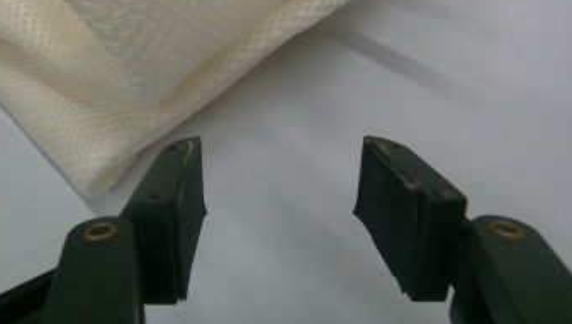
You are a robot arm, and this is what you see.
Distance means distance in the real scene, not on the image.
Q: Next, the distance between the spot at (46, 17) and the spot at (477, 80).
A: About 20.3 cm
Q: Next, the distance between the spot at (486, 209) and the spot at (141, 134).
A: About 14.3 cm
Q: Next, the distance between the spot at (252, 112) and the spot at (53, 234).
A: About 10.7 cm
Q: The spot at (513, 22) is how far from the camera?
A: About 18.9 cm
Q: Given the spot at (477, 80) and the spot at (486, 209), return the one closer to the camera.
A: The spot at (486, 209)
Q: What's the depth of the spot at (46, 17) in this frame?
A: About 16.2 cm
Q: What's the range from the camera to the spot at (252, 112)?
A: About 18.0 cm
